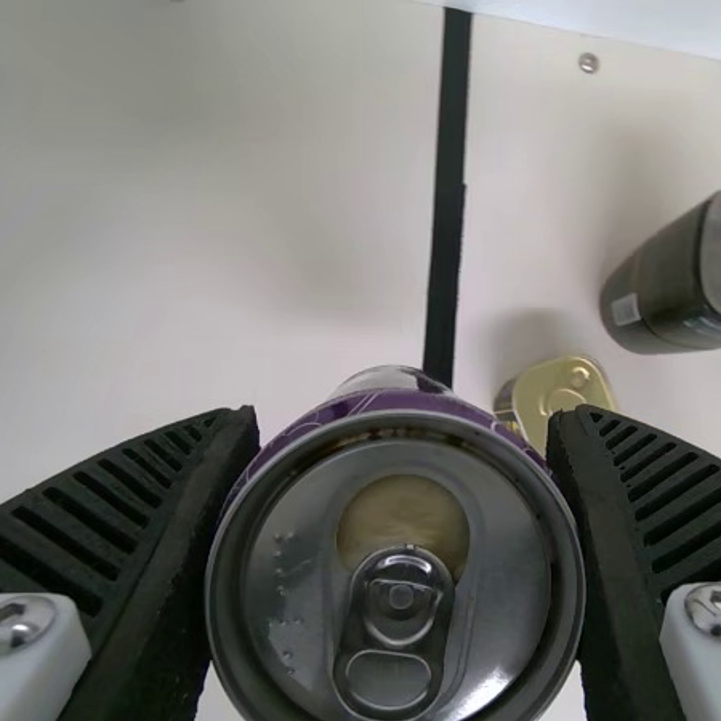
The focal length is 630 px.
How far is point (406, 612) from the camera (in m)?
0.089
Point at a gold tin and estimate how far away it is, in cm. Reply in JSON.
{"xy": [564, 383], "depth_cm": 34.1}
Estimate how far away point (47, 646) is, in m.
0.060
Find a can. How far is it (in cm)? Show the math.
Location: (396, 569)
Edge pixels: (243, 473), (545, 706)
Span in the image = sqrt((545 - 243)^2 + (706 - 473)^2) = 381 px
True span: about 5.5 cm
Distance = focal length * true span / span in the image = 630 * 5.5 / 381 = 9.1 cm
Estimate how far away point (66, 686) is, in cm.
6.2
